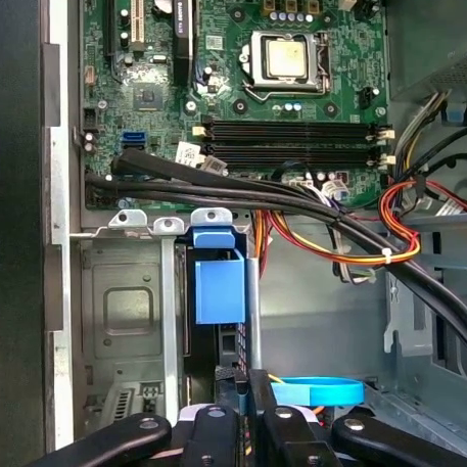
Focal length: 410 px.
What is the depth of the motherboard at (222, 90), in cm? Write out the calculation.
Actual size ≈ 24.4 cm
Endpoints: (83, 90), (385, 90)
Size in the image = 385 − 83 = 302 px
Distance from the camera = focal length × actual size / size in the image = 410 × 24.4 / 302 = 33.1 cm
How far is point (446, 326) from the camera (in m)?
0.33
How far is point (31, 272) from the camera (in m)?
0.14
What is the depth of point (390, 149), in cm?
31.7
